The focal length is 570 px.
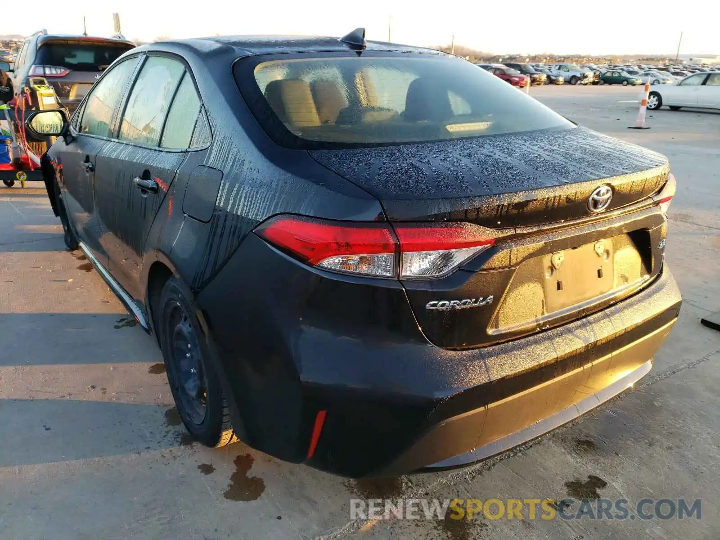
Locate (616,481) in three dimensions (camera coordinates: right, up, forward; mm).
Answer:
(1014, -836, 2254)

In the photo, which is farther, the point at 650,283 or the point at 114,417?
the point at 114,417

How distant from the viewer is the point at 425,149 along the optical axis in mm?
1909

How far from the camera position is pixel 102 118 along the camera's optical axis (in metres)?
3.26

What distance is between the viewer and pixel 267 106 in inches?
79.7

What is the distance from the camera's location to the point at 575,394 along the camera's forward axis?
192 centimetres

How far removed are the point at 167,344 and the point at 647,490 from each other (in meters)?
2.05

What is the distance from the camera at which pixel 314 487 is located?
7.21 ft

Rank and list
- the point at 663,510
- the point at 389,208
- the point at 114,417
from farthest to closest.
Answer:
the point at 114,417
the point at 663,510
the point at 389,208

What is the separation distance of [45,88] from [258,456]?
214 inches

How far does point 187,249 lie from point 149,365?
126cm

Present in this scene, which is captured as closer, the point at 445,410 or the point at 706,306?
the point at 445,410

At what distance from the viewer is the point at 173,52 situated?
8.34 ft

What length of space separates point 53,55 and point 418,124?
764 cm

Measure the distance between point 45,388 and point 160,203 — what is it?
49.2 inches

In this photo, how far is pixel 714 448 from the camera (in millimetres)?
2463

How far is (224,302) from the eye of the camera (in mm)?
1849

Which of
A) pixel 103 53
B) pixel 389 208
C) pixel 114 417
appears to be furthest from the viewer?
pixel 103 53

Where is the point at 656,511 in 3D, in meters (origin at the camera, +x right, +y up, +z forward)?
(1.10, -0.90, 2.12)

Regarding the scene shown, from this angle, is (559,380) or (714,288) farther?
(714,288)

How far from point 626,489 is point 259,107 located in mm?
2004

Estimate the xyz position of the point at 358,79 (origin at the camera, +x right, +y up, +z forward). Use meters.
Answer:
(0.00, 0.79, 2.38)

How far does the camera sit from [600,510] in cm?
211
